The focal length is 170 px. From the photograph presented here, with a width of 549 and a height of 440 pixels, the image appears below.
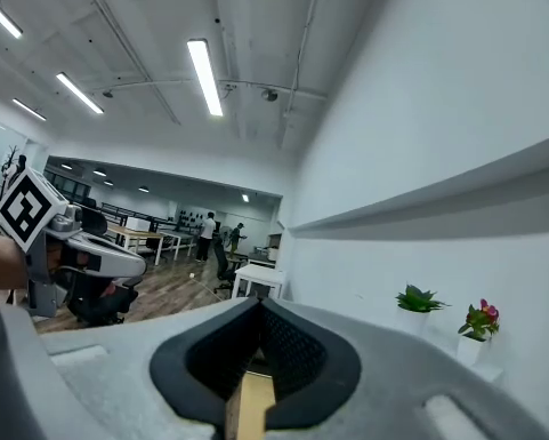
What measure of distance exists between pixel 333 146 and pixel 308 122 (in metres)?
1.359

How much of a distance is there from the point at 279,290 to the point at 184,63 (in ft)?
10.880

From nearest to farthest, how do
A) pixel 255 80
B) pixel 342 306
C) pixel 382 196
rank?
pixel 382 196, pixel 342 306, pixel 255 80

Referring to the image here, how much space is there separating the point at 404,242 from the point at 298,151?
311.4 centimetres

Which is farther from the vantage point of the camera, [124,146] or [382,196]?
[124,146]

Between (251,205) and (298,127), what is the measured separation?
8.455 feet

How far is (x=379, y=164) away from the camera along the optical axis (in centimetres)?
77.5

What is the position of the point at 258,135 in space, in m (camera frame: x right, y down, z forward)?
(-0.311, -1.703, 3.252)

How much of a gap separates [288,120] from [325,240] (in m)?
2.011

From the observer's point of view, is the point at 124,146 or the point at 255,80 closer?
the point at 255,80

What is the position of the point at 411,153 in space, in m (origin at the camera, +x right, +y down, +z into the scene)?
(0.542, -0.256, 0.560)

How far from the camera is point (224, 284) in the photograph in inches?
133.41

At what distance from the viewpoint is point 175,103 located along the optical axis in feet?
8.444

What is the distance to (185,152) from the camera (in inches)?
123.71

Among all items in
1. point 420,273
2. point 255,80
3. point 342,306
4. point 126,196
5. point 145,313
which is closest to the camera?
point 420,273

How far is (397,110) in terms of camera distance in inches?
25.22

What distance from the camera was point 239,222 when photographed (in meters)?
4.642

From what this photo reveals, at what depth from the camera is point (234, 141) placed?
333.0cm

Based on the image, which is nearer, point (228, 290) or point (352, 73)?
point (352, 73)

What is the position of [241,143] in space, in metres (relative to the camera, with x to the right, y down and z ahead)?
(-0.675, -1.584, 3.345)

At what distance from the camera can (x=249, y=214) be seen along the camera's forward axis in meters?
4.692

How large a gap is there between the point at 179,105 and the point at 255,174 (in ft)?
6.572

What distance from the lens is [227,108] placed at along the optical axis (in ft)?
8.417
